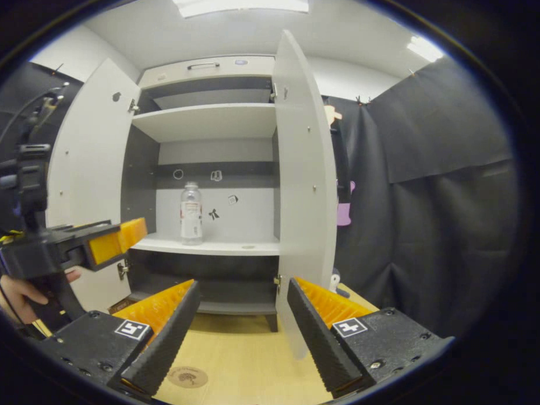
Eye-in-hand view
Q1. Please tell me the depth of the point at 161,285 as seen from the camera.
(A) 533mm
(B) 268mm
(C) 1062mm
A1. (A) 533mm

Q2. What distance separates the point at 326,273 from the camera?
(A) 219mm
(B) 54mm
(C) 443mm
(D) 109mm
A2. (A) 219mm

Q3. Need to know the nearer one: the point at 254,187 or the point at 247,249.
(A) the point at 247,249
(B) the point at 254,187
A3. (A) the point at 247,249

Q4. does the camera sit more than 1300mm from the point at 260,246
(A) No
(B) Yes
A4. (A) No

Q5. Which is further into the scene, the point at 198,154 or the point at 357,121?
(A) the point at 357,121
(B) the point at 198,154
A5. (A) the point at 357,121

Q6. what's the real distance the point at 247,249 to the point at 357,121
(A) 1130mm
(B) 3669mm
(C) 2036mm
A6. (A) 1130mm

